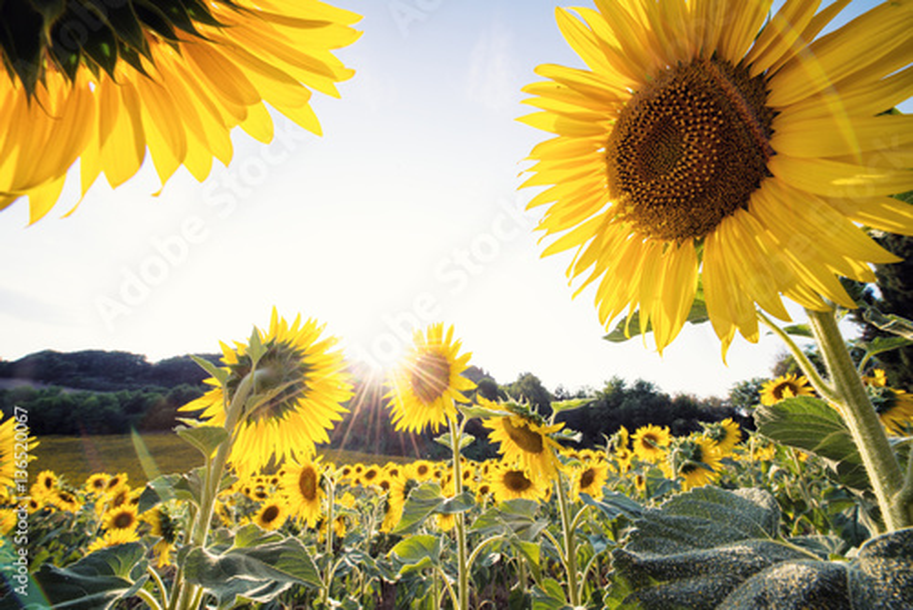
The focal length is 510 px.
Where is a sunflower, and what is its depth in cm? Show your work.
Location: (283, 395)
Edges: (232, 462), (331, 336)
Span in pixels = sqrt((331 - 232)^2 + (462 - 336)^2) = 160 px
Actual span: about 26.3 cm
Depth = focal length * actual span / span in pixels = 510 * 26.3 / 160 = 83.8 cm
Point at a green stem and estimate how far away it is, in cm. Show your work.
Location: (862, 420)
Edges: (815, 311), (904, 526)
Span in pixels = sqrt((904 - 815)^2 + (526 - 311)^2) = 233 px
Actual span: about 16.5 cm
Depth = focal length * actual span / span in pixels = 510 * 16.5 / 233 = 36.1 cm
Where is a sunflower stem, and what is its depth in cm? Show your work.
Location: (802, 360)
Edges: (760, 311), (835, 400)
Span in pixels = sqrt((835 - 760)^2 + (400 - 311)^2) = 116 px
Actual span: about 8.7 cm
Depth = focal length * actual span / span in pixels = 510 * 8.7 / 116 = 38.2 cm
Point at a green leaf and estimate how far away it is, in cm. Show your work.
Location: (815, 435)
Edges: (760, 406), (868, 479)
Span in pixels = sqrt((868 - 760)^2 + (479 - 406)^2) = 130 px
Actual span: about 11.3 cm
Depth = focal length * actual span / span in pixels = 510 * 11.3 / 130 = 44.3 cm
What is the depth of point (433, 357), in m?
1.210
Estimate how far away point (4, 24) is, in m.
0.250
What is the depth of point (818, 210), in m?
0.364
